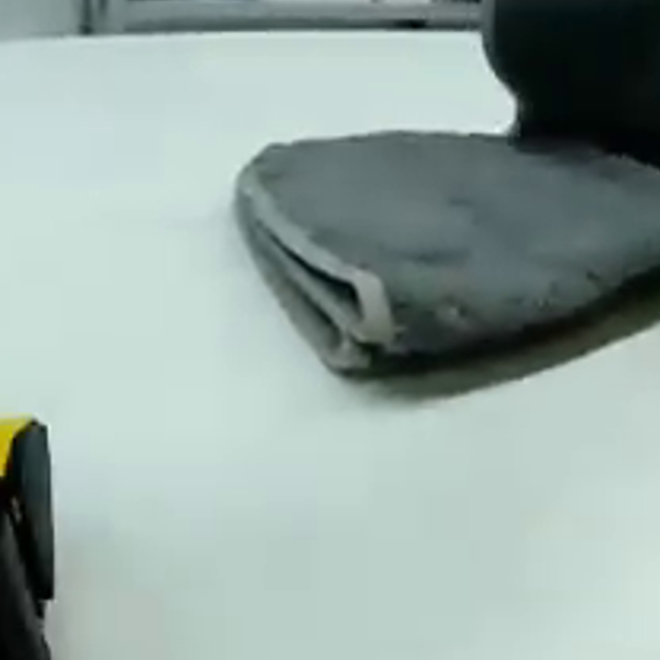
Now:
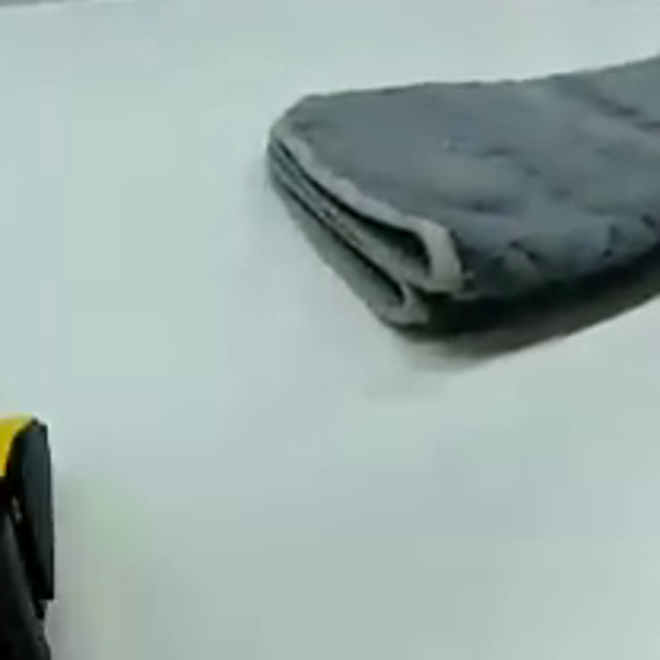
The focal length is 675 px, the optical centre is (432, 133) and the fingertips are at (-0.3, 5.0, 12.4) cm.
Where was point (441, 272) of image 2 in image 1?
[372, 324]
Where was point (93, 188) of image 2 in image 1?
[74, 229]
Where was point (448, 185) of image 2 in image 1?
[397, 236]
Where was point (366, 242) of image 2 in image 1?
[315, 290]
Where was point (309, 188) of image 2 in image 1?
[265, 237]
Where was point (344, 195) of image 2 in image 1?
[293, 244]
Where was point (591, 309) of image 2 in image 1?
[545, 355]
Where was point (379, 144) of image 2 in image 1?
[335, 193]
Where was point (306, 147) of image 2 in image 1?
[265, 196]
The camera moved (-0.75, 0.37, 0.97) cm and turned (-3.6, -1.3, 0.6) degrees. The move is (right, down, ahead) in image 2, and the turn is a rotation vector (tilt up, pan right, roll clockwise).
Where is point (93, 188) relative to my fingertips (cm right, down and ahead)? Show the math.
In image 1: (74, 229)
Lens distortion: too large to triangulate
Depth by eye ≈ 25.1 cm
Right of the camera ≈ -13.9 cm
Down from the camera ≈ 2.3 cm
From the fingertips = (right, down, depth) − fingertips = (-13.9, 2.3, 25.1) − (-0.3, 5.0, 12.4) = (-13.6, -2.7, 12.7) cm
Between the fingers? no
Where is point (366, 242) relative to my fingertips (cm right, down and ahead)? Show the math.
In image 1: (315, 290)
Lens distortion: too large to triangulate
Depth by eye ≈ 20.0 cm
Right of the camera = (x − centre x) × depth ÷ focal length = (366 − 432) × 20.0 ÷ 675 = -2.0 cm
Down from the camera = (y − centre y) × depth ÷ focal length = (242 − 133) × 20.0 ÷ 675 = 3.2 cm
From the fingertips = (right, down, depth) − fingertips = (-2.0, 3.2, 20.0) − (-0.3, 5.0, 12.4) = (-1.7, -1.8, 7.6) cm
Between the fingers? no
